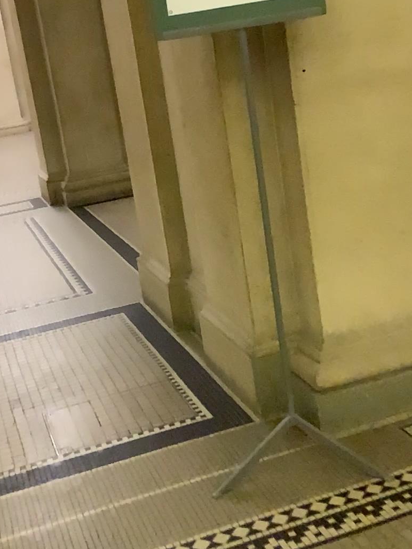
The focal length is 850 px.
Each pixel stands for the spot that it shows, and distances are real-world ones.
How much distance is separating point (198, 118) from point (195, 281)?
103 cm

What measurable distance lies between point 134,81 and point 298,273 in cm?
151

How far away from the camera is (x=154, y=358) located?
393 centimetres

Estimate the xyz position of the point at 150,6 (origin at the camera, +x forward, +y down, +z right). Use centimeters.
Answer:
(348, -112, -23)

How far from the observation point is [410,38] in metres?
2.90

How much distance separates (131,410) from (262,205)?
1034 millimetres

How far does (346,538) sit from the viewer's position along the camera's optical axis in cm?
242

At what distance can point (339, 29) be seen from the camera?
2.79 meters

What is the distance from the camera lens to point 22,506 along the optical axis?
110 inches

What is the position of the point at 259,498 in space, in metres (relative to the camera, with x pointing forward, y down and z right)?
(2.67, 0.68, 0.16)

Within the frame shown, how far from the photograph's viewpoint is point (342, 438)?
2950mm

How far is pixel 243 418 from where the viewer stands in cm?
327

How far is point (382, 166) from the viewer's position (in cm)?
295

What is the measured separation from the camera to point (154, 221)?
14.2ft

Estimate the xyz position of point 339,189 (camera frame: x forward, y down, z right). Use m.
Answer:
(2.93, -0.29, 0.46)
